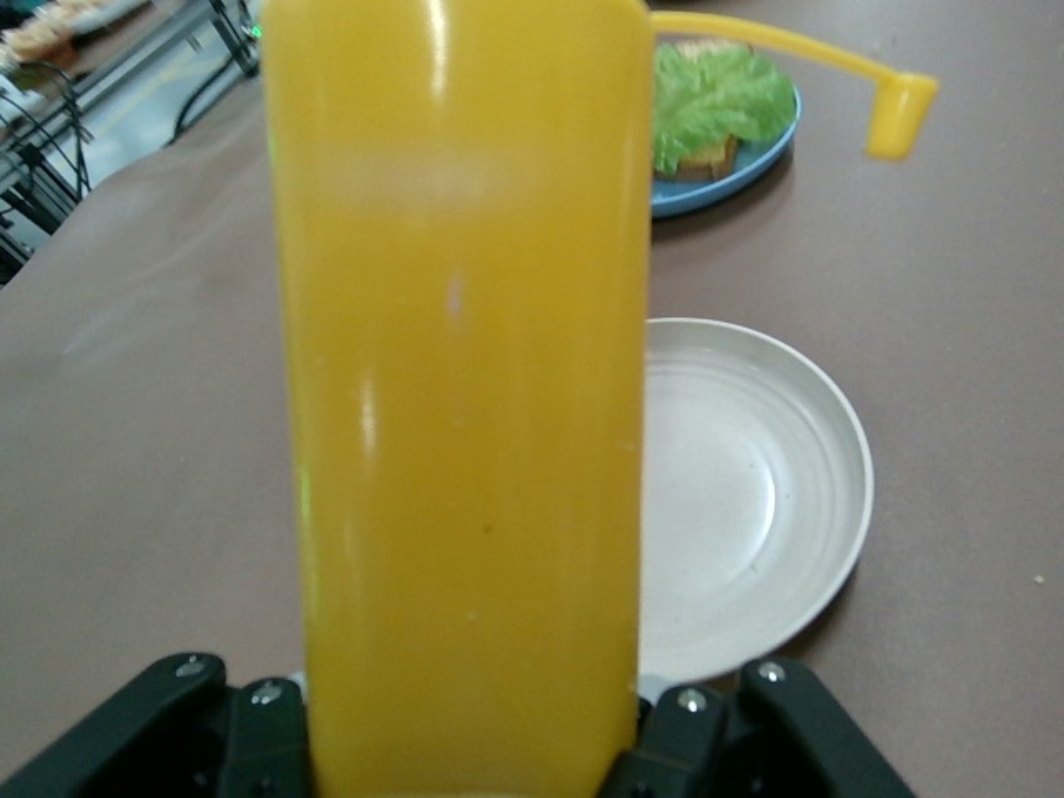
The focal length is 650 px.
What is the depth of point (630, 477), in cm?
8.5
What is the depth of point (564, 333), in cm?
7.5
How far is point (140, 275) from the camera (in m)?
0.662
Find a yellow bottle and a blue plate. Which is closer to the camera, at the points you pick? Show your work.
Yellow bottle: pixel (459, 142), depth: about 7.0 cm
Blue plate: pixel (674, 198), depth: about 42.9 cm
Depths: 7.0 < 42.9
Closer: yellow bottle
